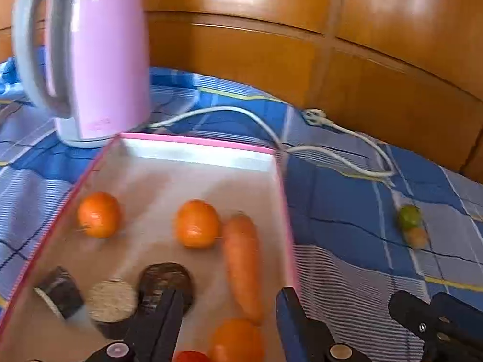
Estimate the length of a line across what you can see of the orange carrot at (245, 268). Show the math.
Real span ≈ 2.6 cm
Edges: (226, 270), (261, 267)
Span in pixels = √((261 − 226)² + (270 − 267)²) = 35 px
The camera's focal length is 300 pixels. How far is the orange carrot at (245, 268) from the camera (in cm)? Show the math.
Distance = focal length × real span ÷ span in pixels = 300 × 2.6 ÷ 35 = 22.3 cm
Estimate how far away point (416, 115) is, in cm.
44.4
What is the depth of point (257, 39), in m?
0.42
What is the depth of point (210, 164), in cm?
32.9
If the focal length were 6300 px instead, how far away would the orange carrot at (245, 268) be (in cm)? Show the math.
Distance = focal length × real span ÷ span in pixels = 6300 × 2.6 ÷ 35 = 468.0 cm
